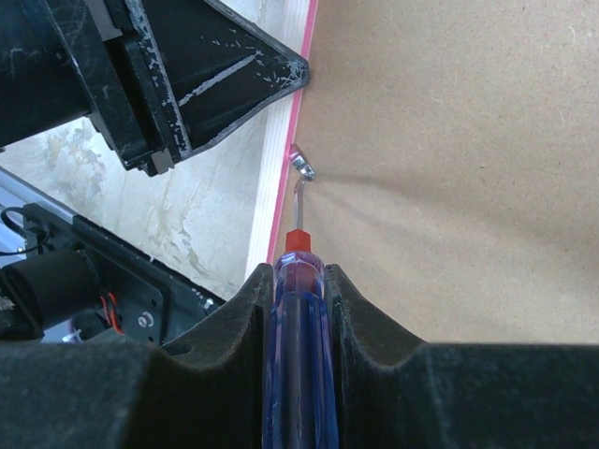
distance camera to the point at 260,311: 4.1 inches
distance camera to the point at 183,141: 6.4 inches
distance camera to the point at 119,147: 5.6 inches
